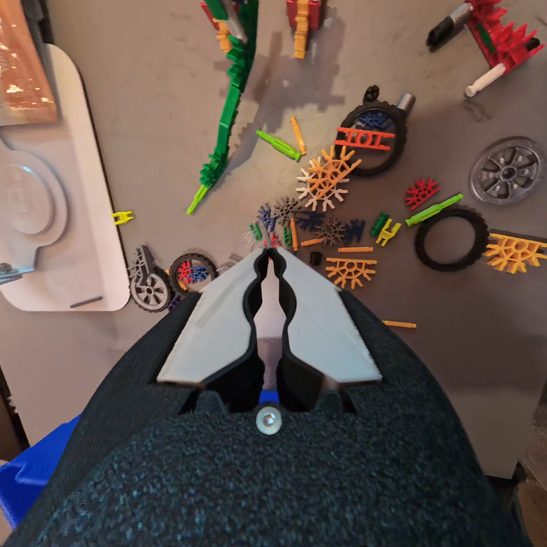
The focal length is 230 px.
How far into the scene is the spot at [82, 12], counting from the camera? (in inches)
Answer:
6.8 inches.
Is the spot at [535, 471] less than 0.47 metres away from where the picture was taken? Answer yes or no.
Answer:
No.
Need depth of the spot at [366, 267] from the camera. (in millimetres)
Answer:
184 millimetres.
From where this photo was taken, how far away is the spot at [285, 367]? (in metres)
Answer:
0.075 metres.
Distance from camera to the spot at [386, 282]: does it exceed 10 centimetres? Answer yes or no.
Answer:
Yes.
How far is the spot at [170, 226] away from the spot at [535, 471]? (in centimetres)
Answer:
167.6 centimetres.
